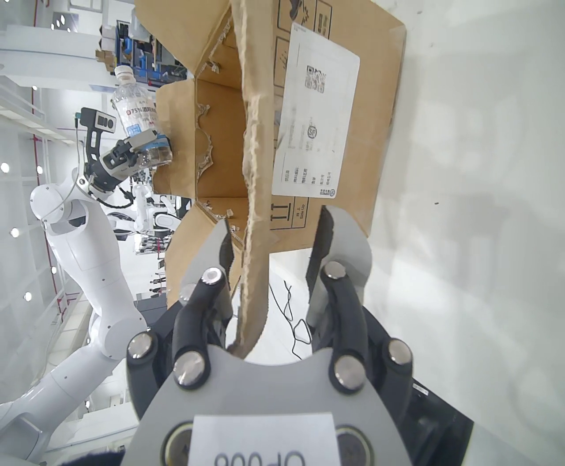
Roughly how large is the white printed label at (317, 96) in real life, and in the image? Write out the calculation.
Actual size ≈ 12.9 cm
Edges: (304, 196), (326, 39)
Size in pixels = √((326 − 304)² + (196 − 39)²) = 159 px
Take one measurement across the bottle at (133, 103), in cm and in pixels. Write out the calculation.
Actual size ≈ 19.3 cm
Edges: (117, 66), (159, 165)
Size in pixels = √((159 − 117)² + (165 − 66)²) = 108 px
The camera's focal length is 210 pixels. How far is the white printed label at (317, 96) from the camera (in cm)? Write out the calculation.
Depth = focal length × actual size ÷ size in pixels = 210 × 12.9 ÷ 159 = 17.0 cm
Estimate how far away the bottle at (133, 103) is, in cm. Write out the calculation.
Depth = focal length × actual size ÷ size in pixels = 210 × 19.3 ÷ 108 = 37.5 cm
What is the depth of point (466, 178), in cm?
16.8
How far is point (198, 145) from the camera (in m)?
0.390
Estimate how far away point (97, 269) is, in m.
0.446
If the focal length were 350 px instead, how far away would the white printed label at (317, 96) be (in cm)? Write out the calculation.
Depth = focal length × actual size ÷ size in pixels = 350 × 12.9 ÷ 159 = 28.4 cm
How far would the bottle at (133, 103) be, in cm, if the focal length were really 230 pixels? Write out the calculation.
Depth = focal length × actual size ÷ size in pixels = 230 × 19.3 ÷ 108 = 41.1 cm
